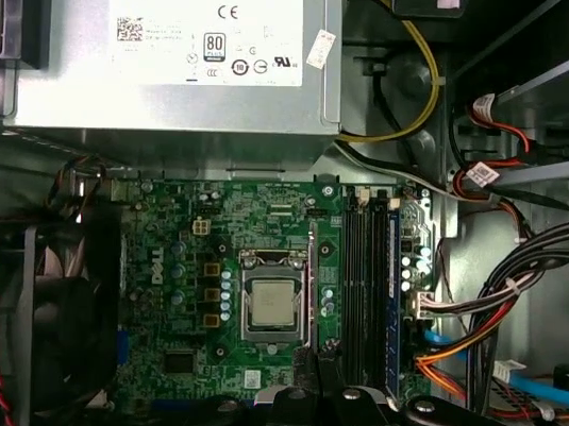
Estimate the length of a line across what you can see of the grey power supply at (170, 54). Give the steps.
Actual span ≈ 11.6 cm
Endpoints: (50, 54), (339, 54)
Span in the image = 339 - 50 = 289 px
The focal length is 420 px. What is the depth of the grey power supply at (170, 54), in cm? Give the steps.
Distance from the camera = focal length · actual span / span in the image = 420 · 11.6 / 289 = 16.9 cm
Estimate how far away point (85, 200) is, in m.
0.256
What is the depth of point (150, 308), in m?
0.304
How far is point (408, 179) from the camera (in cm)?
30.8
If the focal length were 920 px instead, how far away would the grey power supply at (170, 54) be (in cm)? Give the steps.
Distance from the camera = focal length · actual span / span in the image = 920 · 11.6 / 289 = 36.9 cm
